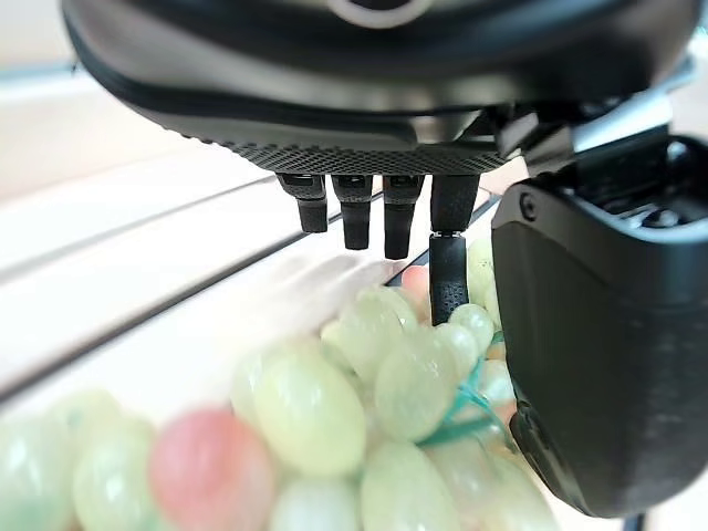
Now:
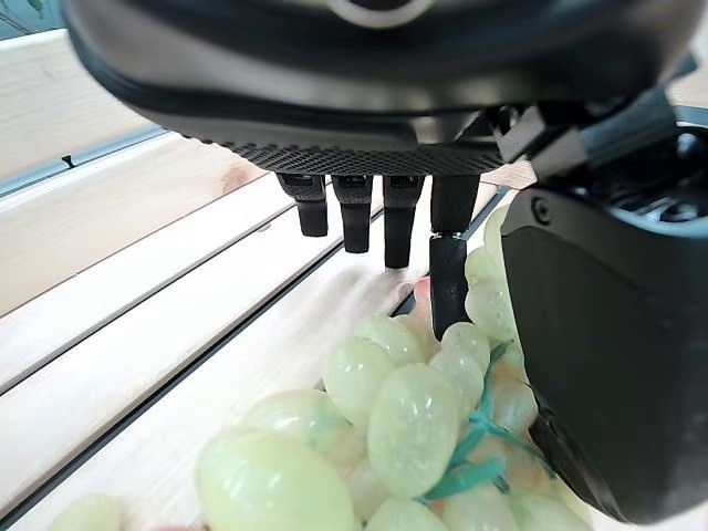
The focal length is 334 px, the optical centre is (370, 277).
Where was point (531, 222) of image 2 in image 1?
on the gripper
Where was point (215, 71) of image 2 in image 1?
on the gripper
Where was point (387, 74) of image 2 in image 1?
on the gripper
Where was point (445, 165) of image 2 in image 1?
on the gripper
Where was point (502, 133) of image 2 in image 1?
on the gripper
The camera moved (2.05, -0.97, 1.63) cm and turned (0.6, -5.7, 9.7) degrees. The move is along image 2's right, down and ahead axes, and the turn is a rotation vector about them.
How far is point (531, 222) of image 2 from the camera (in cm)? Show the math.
In image 1: it moves with the camera, so can't triangulate
Estimated depth ≈ 6.0 cm
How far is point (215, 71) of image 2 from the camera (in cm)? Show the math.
In image 1: it moves with the camera, so can't triangulate
Estimated depth ≈ 4.8 cm
